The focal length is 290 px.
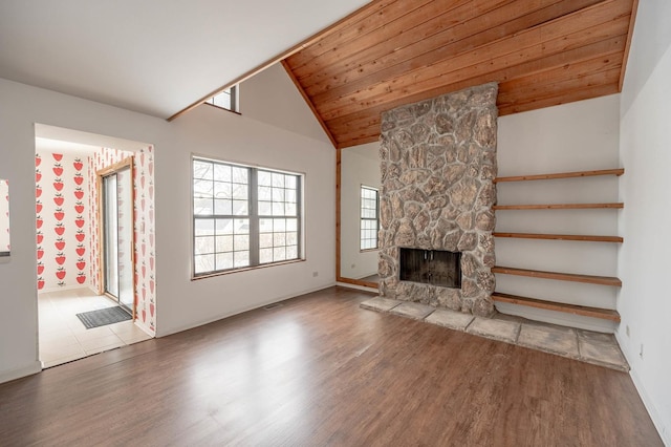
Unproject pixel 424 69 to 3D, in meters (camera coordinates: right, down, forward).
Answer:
(1.19, -2.07, 3.87)

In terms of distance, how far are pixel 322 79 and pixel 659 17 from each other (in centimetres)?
376

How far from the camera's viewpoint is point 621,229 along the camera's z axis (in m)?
3.16

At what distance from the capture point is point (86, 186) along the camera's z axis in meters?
5.53

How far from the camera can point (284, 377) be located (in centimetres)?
249

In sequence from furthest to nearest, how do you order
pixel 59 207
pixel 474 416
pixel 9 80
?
pixel 59 207 > pixel 9 80 > pixel 474 416

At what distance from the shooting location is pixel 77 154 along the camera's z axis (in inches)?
209

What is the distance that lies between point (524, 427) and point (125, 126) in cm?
434

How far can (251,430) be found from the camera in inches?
73.3

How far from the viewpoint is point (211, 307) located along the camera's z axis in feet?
12.5

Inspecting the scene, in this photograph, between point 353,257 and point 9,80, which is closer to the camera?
point 9,80

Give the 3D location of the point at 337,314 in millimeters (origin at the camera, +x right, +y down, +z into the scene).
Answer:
(22, 1293, 4094)

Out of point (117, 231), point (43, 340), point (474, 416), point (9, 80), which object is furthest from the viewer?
point (117, 231)

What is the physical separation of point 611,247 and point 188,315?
202 inches

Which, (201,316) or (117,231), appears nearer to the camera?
(201,316)

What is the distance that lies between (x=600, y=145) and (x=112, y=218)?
6.99 metres

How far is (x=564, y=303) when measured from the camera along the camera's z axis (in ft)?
11.8

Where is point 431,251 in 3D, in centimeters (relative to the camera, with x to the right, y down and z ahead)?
(148, 43, 443)

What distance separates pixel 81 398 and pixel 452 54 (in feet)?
16.4

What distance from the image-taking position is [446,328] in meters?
3.56

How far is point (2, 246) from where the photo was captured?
2.44m

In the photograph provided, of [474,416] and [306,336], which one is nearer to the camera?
[474,416]

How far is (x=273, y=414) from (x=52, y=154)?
6228 millimetres
